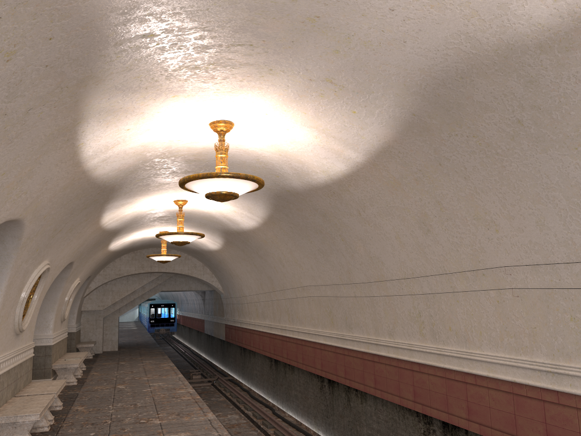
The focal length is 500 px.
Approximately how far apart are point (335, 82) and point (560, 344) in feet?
10.7

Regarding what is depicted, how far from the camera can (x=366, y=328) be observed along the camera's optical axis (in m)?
8.57

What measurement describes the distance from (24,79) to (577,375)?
200 inches

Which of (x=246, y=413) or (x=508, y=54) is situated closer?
(x=508, y=54)

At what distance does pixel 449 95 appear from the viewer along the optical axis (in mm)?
4330

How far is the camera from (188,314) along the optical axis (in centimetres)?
3269

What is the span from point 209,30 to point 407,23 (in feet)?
4.91

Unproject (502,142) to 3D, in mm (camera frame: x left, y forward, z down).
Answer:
(-1849, 4390, -661)

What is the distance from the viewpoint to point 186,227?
14.2 metres

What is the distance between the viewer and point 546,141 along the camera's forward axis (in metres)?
4.05

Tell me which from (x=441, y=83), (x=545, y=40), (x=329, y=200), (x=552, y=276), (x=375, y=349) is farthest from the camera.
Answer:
(x=375, y=349)

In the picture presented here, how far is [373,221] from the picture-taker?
714 cm

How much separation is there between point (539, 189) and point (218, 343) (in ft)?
65.9

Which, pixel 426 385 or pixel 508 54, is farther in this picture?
pixel 426 385

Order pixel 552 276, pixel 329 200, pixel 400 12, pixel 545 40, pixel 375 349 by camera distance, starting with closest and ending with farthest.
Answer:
pixel 545 40 → pixel 400 12 → pixel 552 276 → pixel 329 200 → pixel 375 349

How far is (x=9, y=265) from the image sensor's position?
643 cm

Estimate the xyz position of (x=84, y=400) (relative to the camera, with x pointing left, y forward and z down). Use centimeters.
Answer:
(415, 1015, 368)

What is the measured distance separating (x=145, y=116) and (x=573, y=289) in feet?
14.7

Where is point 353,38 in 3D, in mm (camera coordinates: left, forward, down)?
(-504, 4041, -1442)

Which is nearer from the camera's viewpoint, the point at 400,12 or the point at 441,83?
the point at 400,12

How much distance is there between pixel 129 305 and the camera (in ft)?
69.8

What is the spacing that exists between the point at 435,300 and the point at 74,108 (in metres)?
4.81

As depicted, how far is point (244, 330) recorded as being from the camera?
1742 centimetres
